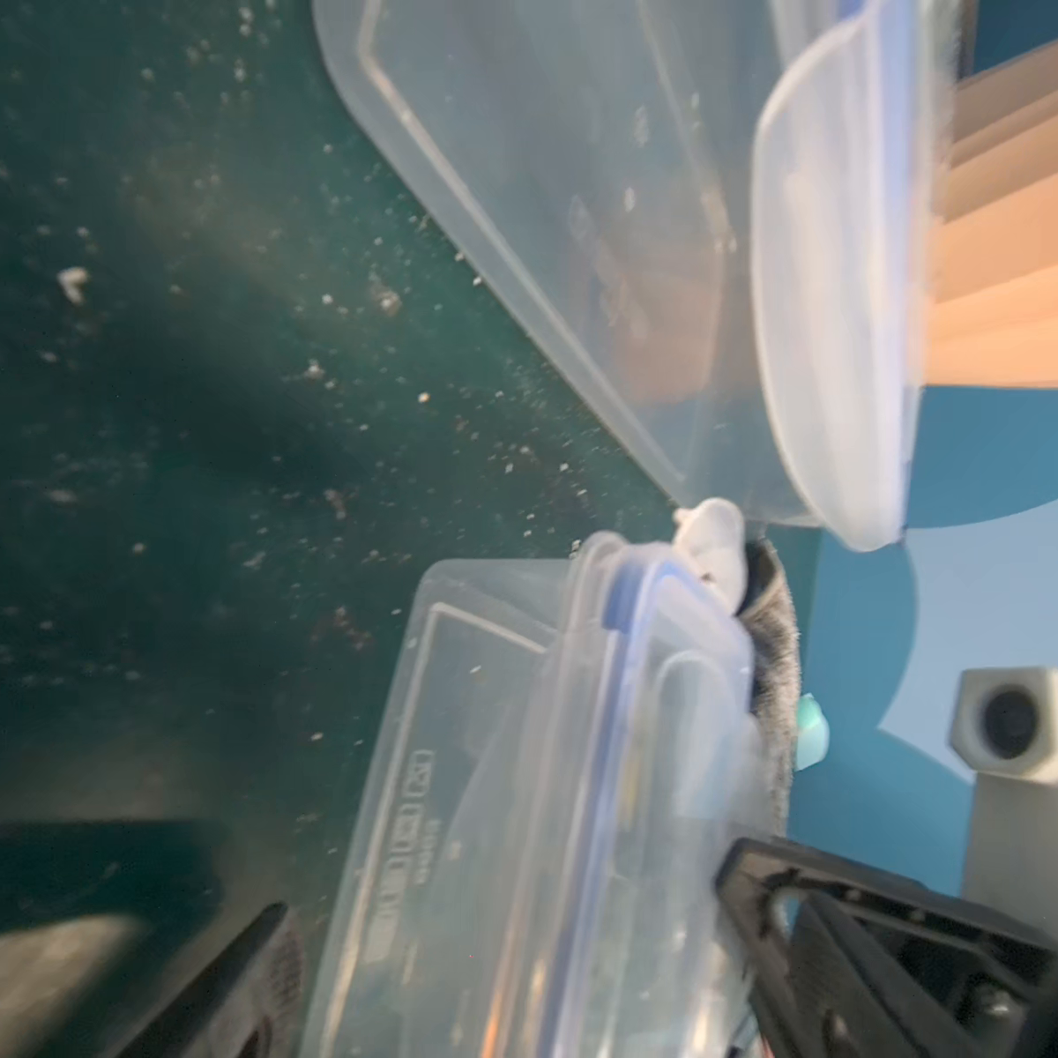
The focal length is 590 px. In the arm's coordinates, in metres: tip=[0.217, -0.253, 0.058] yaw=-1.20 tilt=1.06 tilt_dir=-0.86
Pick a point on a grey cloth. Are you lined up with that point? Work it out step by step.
Grey cloth: at (766, 611)
Going straight down, the gripper lands at: (352, 826)
Gap right in the picture ≈ 0.268 m
Gap up in the picture ≈ -0.010 m (measured in the arm's xy plane; from this camera angle, the point appears above the landing spot)
Picture right, in the arm's axes = (cos(yaw), sin(yaw)) = (cos(-1.20), sin(-1.20)) = (0.362, -0.932)
Picture up, in the arm's axes = (-sin(yaw), cos(yaw)) = (0.932, 0.362)
Move = gap right × picture right + gap up × picture up = 0.268 × (0.362, -0.932) + (-0.010) × (0.932, 0.362) = (0.088, -0.253) m
Goal = tip + move = (0.217, -0.253) + (0.088, -0.253) = (0.305, -0.506) m
Distance to move = √(0.088² + (-0.253)²) = 0.268 m
Lined up (within 0.02 m)? 0.268 ≥ 0.02, so no
